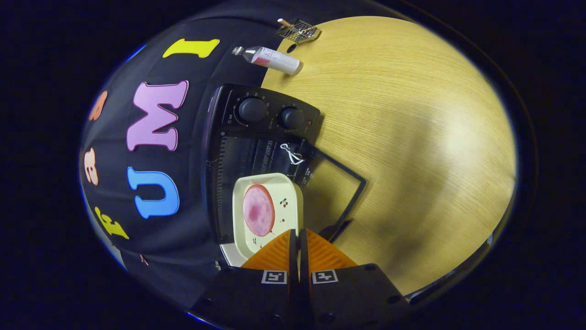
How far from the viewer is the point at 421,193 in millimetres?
145

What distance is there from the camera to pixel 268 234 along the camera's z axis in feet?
0.612

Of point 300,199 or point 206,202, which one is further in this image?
point 206,202

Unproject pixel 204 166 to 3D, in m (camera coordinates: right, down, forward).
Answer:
(-0.127, -0.007, 0.178)

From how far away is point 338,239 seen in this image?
25.6cm

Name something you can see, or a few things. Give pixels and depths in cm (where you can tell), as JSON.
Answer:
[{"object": "toaster oven", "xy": [270, 133], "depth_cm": 20.8}, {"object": "small wire rack", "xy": [297, 31]}, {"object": "wooden table", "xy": [412, 137], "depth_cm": 15.2}, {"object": "cream tray", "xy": [286, 192]}, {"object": "bottle", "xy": [272, 59], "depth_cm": 25.7}]

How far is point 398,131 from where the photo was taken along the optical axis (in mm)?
168

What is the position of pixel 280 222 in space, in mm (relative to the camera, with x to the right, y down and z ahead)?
(-20, 73, 174)

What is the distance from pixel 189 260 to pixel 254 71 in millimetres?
1400

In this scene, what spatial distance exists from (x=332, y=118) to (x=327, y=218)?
22.0 centimetres

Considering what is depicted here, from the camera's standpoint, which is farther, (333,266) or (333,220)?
(333,220)

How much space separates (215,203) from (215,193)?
24 mm

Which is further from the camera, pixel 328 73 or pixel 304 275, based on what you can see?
pixel 328 73

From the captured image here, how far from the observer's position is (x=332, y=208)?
0.879ft

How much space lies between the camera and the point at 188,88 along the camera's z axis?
1.401 feet

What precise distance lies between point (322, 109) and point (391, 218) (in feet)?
0.847

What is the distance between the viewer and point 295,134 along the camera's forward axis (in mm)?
235

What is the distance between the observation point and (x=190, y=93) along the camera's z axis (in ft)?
1.471
